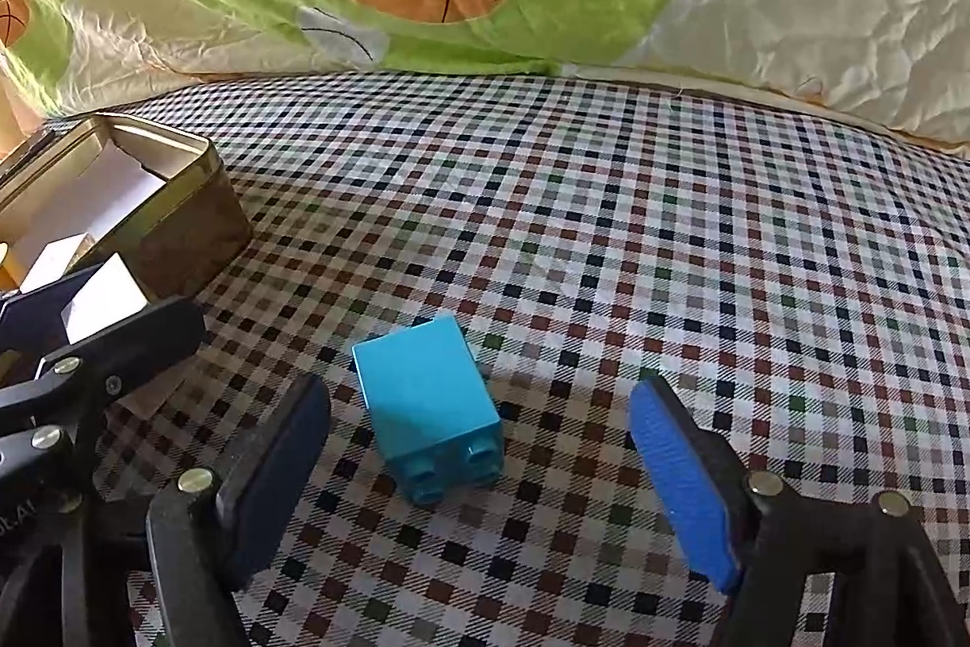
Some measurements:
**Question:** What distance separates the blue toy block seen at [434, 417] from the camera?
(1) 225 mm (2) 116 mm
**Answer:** (2)

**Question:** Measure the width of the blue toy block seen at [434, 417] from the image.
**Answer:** 30 mm.

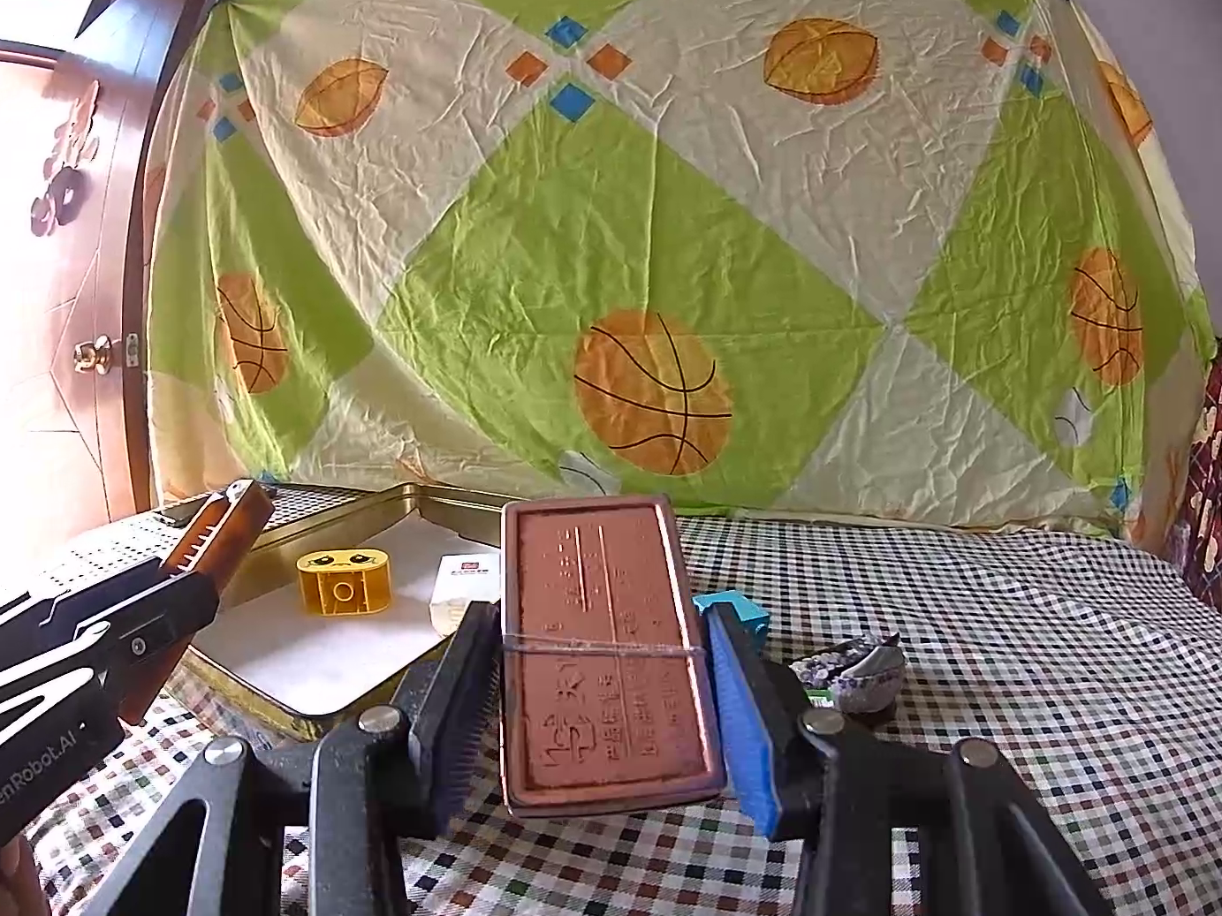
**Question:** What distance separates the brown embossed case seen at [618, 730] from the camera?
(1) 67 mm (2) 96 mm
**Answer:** (2)

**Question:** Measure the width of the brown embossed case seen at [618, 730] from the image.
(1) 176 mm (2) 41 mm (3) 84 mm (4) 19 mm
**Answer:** (2)

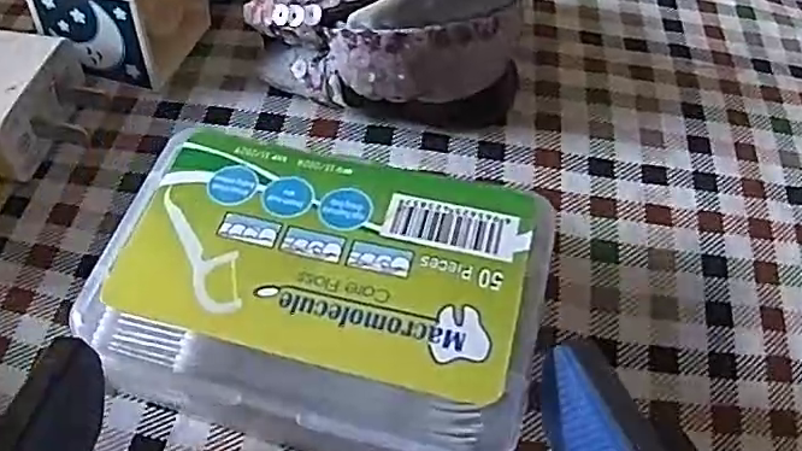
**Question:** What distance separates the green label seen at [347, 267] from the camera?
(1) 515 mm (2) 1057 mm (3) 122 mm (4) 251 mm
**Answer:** (3)

